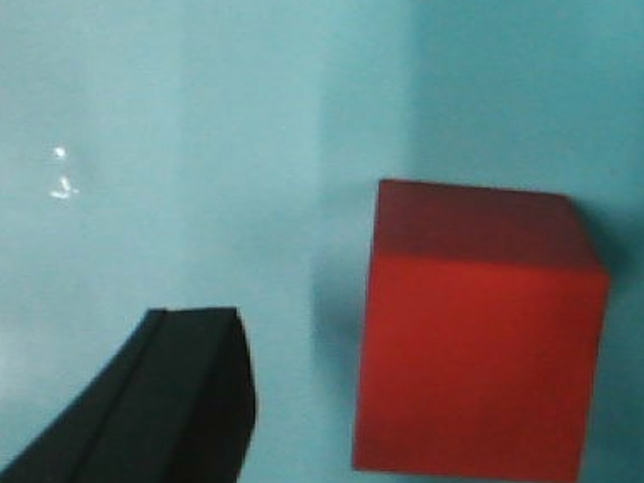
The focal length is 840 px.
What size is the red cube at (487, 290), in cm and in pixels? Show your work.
True size ≈ 5.0 cm
Endpoints: (471, 475), (497, 189)
Apparent size = √((497 − 471)² + (475 − 189)²) = 287 px
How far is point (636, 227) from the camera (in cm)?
16.1
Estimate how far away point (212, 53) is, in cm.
14.9
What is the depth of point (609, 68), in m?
0.154
